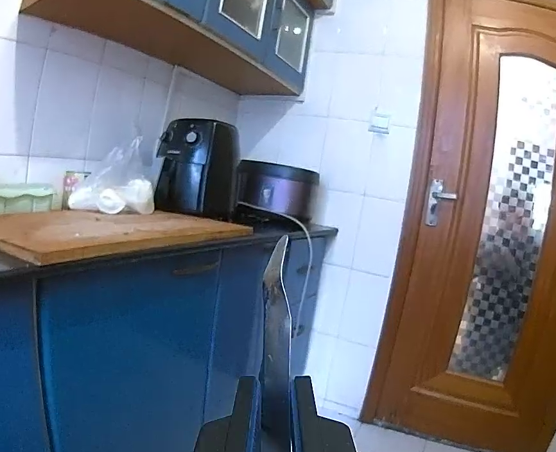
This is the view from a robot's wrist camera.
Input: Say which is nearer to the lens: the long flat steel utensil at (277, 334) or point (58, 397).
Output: long flat steel utensil at (277, 334)
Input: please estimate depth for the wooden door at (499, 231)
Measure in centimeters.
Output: 132.9
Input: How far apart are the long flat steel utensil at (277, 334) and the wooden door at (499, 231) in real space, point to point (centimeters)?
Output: 146.9
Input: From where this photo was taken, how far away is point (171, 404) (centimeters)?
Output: 78.7
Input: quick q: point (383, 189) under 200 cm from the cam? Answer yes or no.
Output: Yes
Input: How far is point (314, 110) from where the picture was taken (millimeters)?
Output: 1612
